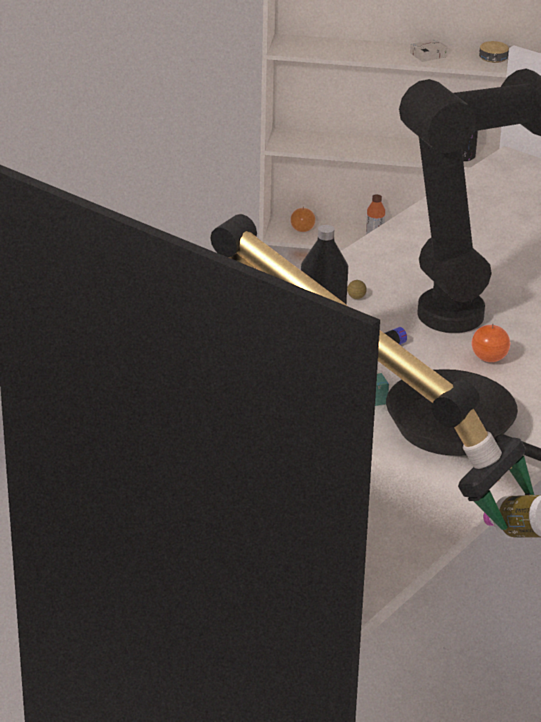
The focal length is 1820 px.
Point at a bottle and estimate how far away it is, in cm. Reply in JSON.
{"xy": [519, 516], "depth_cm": 292.0}
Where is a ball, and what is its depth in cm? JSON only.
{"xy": [356, 289], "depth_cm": 368.1}
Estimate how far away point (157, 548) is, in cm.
304.3
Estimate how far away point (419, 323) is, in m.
3.634
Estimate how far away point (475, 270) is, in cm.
354.8
